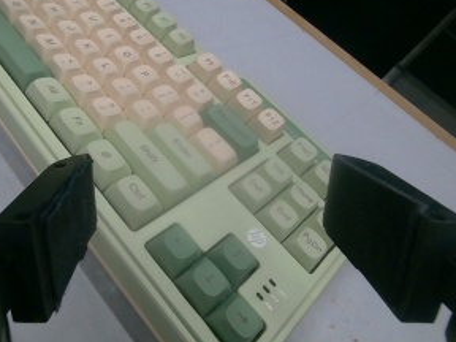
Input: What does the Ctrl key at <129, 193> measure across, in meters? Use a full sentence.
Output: The width of the Ctrl key at <129, 193> is 0.022 m.
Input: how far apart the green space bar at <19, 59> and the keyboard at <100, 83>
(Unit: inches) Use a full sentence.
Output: distance from the green space bar at <19, 59> to the keyboard at <100, 83> is roughly 1.7 in
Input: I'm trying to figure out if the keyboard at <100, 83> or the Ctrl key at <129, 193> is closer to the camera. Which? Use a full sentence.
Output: Out of the keyboard at <100, 83> and the Ctrl key at <129, 193>, closest to the camera is the Ctrl key.
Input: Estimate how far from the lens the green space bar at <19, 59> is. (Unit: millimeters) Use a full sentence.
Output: The estimated depth of the green space bar at <19, 59> from the camera is 179 mm.
